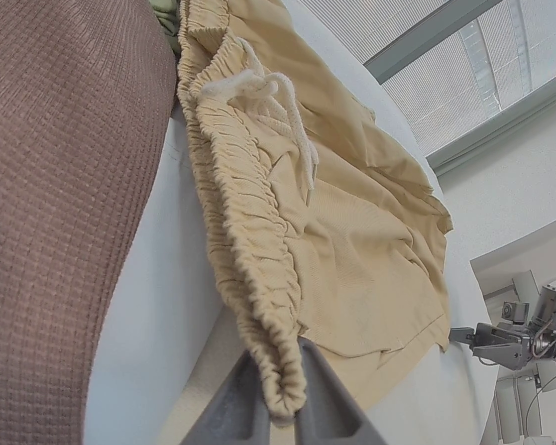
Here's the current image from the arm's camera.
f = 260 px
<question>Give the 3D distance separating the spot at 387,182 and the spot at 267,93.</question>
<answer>234 mm</answer>
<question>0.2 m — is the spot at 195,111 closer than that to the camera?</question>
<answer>yes</answer>
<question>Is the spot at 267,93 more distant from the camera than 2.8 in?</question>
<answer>yes</answer>
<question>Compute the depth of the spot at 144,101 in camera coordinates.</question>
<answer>86 mm</answer>
